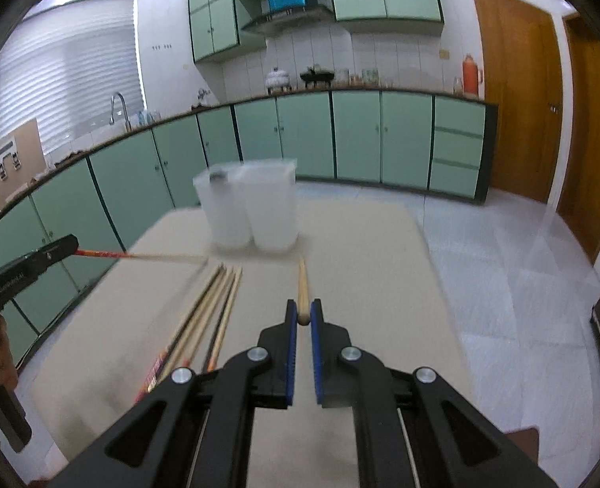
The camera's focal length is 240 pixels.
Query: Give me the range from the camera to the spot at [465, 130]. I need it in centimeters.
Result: About 119.8 cm from the camera.
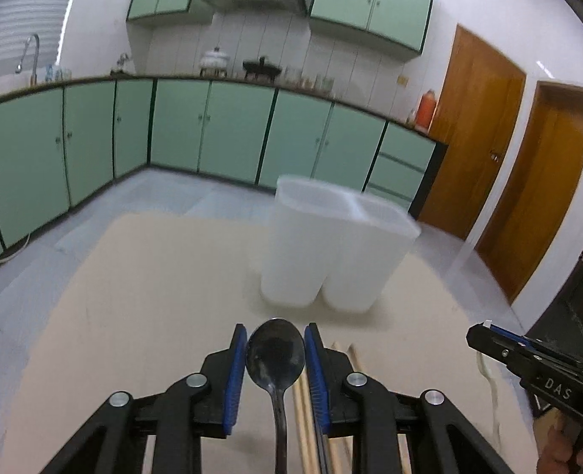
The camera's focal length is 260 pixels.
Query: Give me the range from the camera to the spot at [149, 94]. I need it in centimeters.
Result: About 150.8 cm from the camera.
